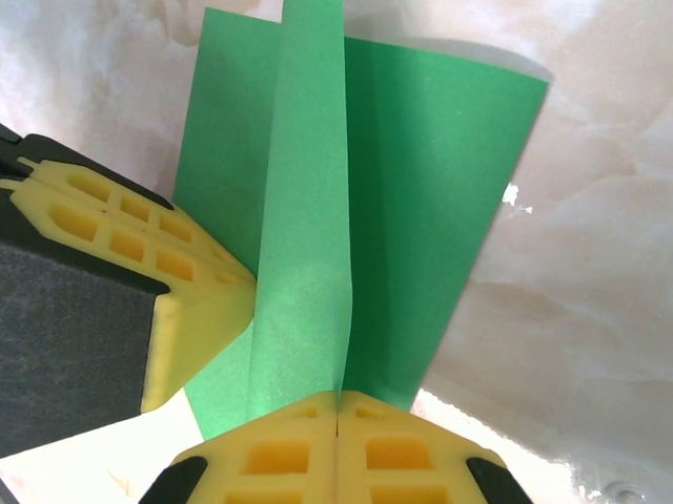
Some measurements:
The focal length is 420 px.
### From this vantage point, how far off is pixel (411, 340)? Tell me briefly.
Roughly 10.1 centimeters from the viewpoint.

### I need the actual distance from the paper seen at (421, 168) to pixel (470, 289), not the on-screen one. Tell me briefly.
Best guess: 2.9 centimeters.

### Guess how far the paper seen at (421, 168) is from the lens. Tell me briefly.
Maybe 9.3 centimeters.

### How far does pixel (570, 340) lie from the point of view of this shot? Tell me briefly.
Depth: 8.4 centimeters.

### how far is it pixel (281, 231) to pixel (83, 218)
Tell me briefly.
Roughly 4.5 centimeters.

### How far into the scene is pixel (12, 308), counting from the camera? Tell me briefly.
7.3 centimeters or so.

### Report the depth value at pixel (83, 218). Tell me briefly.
About 8.9 centimeters.

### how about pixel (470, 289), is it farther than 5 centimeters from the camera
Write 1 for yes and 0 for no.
1

